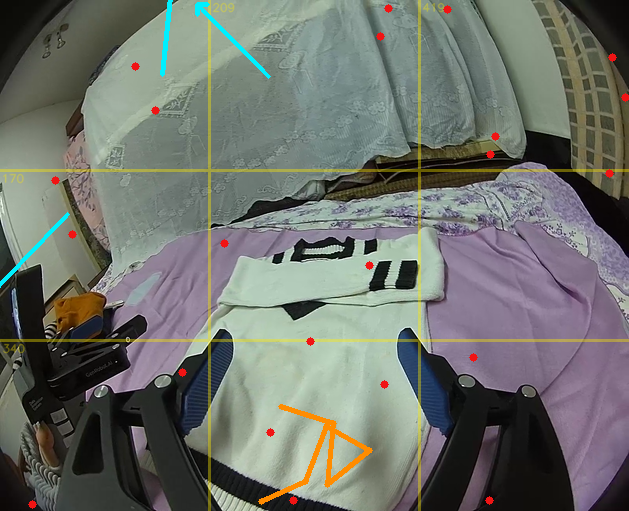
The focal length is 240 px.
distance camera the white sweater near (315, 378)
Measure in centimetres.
Estimated at 24.5 centimetres.

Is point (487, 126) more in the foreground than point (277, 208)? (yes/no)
Yes.

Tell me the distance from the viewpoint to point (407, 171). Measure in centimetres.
It's 67.7 centimetres away.

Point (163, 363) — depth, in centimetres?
I'd estimate 32.0 centimetres.

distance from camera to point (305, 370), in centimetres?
Depth: 25.8 centimetres.

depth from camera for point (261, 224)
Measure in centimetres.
Close to 72.0 centimetres.

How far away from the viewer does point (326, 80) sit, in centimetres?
About 56.9 centimetres from the camera.

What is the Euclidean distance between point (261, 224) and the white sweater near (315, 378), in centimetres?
Best guess: 56.3 centimetres.

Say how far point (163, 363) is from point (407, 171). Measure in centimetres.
Around 78.9 centimetres.

